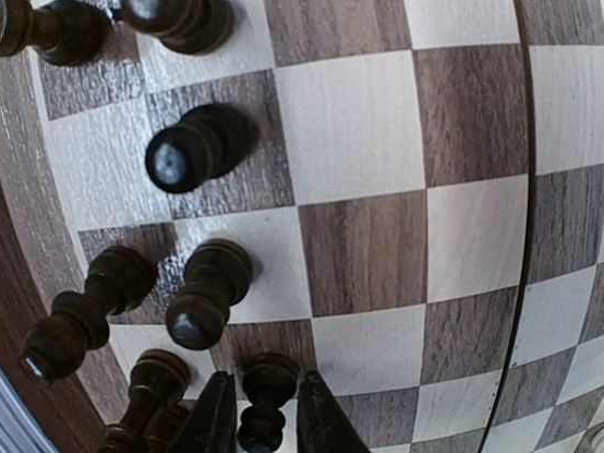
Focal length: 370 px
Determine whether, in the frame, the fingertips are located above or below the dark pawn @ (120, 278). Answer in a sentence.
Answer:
The fingertips appear below the dark pawn @ (120, 278) in the frame.
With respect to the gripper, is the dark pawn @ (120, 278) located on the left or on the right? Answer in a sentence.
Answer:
To center on the dark pawn @ (120, 278), the arm must translate left.
